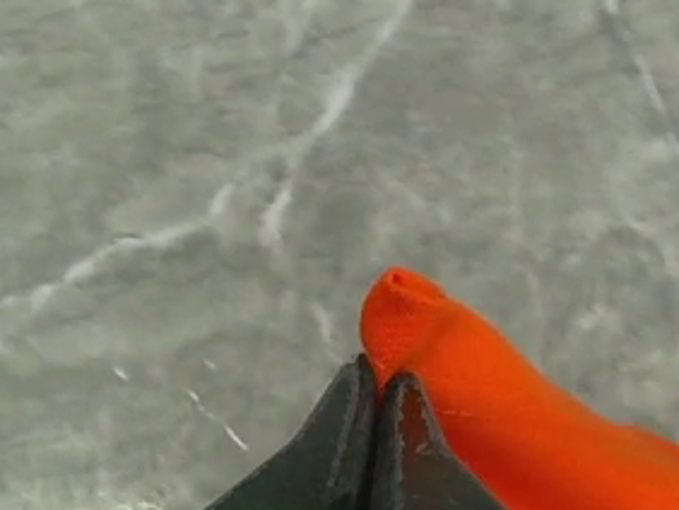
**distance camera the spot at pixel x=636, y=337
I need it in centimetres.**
27.8 cm

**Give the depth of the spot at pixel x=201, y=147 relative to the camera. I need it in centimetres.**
27.3 cm

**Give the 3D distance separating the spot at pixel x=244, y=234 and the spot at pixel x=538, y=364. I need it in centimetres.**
9.2 cm

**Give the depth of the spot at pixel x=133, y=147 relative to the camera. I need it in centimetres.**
27.0 cm

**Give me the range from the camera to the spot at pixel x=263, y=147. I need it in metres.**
0.276 m

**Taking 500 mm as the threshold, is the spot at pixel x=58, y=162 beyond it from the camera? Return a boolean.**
false

